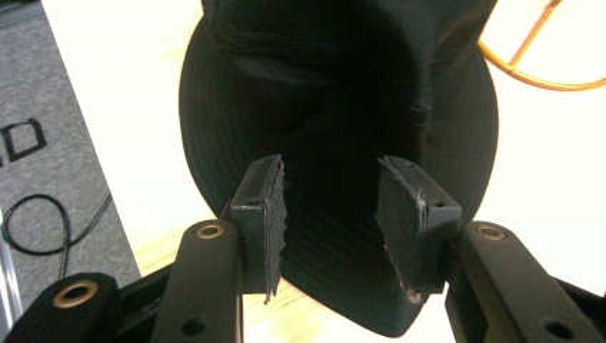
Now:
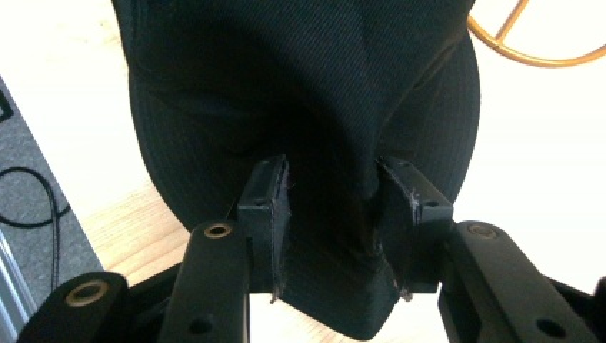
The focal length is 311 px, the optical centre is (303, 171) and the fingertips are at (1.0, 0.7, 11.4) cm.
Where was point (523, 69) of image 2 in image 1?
[537, 92]
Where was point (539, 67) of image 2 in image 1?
[551, 91]
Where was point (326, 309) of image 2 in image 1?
[355, 307]
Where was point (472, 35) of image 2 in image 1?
[487, 61]
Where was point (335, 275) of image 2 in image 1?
[361, 275]
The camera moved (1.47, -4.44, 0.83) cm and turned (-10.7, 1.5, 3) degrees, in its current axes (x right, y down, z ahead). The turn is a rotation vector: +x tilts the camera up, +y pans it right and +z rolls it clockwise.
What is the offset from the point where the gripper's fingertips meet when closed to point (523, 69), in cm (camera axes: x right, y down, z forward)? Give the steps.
Match in image 1: (537, 92)
Lens distortion: small
With the camera's turn undone = (537, 92) rotated by (10.7, -1.5, -3) degrees = (534, 16)
Disparity in y = 16 - 69 = -53 px
Pixels from centre = 16 - 171 = -155 px
Depth = (focal length * move down - pixels from centre * move ahead) / disparity = (311 * (-4.44) - (-155) * 0.83) / (-53) = (-1380.84 - (-128.65)) / (-53) = -1252.19 / (-53) = 23.6 cm
Right of the camera ≈ 16.9 cm
Down from the camera ≈ -7.9 cm
From the fingertips = (right, down, depth) - fingertips = (16.9, -7.9, 23.6) - (1.0, 0.7, 11.4) = (15.9, -8.6, 12.2) cm
Between the fingers? no
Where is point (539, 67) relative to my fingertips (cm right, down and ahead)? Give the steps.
Match in image 1: (551, 91)
Lens distortion: small
With the camera's turn undone = (551, 91) rotated by (10.7, -1.5, -3) degrees = (549, 14)
Disparity in y = 14 - 67 = -53 px
Pixels from centre = 14 - 171 = -157 px
Depth = (focal length * move down - pixels from centre * move ahead) / disparity = (311 * (-4.44) - (-157) * 0.83) / (-53) = (-1380.84 - (-130.31)) / (-53) = -1250.53 / (-53) = 23.6 cm
Right of the camera ≈ 18.1 cm
Down from the camera ≈ -8.0 cm
From the fingertips = (right, down, depth) - fingertips = (18.1, -8.0, 23.6) - (1.0, 0.7, 11.4) = (17.1, -8.7, 12.2) cm
Between the fingers? no
